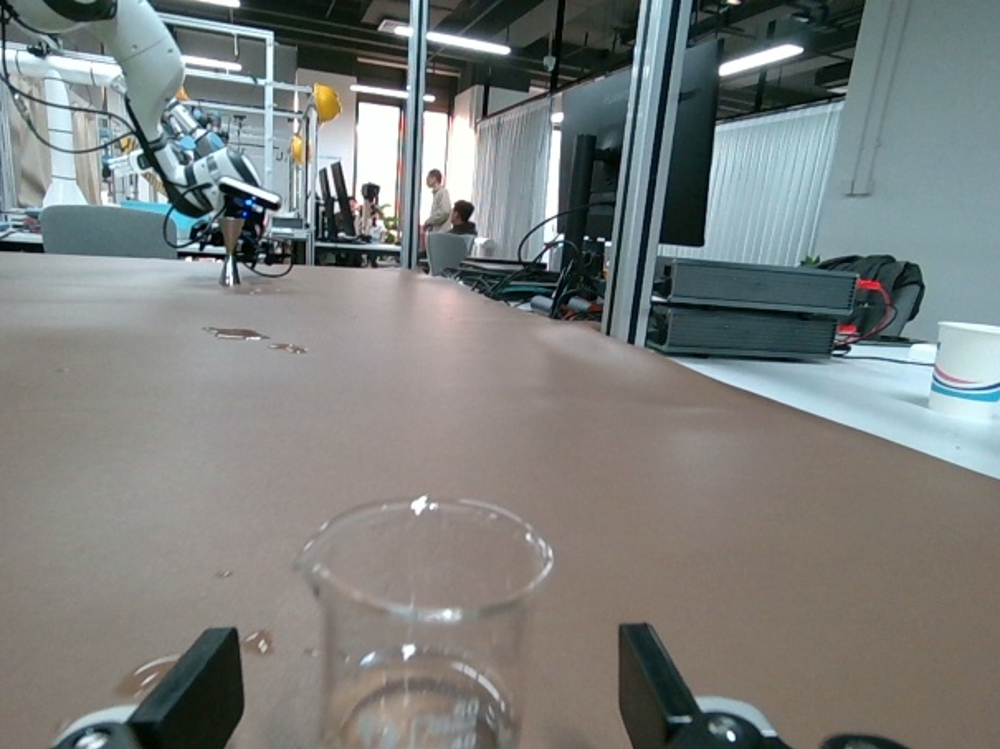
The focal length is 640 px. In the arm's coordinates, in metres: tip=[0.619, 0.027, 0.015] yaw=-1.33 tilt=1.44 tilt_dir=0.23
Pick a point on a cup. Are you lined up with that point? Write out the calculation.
Cup: pixel (425, 582)
Going straight down, the gripper lands at: (425, 714)
Error right in the picture ≈ -0.003 m
Error up in the picture ≈ 0.066 m
Picture right, in the arm's axes = (cos(yaw), sin(yaw)) = (cos(-1.33), sin(-1.33)) = (0.238, -0.971)
Picture up, in the arm's axes = (-sin(yaw), cos(yaw)) = (0.971, 0.238)
Move = error right × picture right + error up × picture up = -0.003 × (0.238, -0.971) + 0.066 × (0.971, 0.238) = (0.063, 0.019) m
Target = tip + move = (0.619, 0.027) + (0.063, 0.019) = (0.682, 0.046) m
Length of the move = √(0.063² + 0.019²) = 0.066 m
Lined up (within 0.02 m)? 0.066 ≥ 0.02, so no
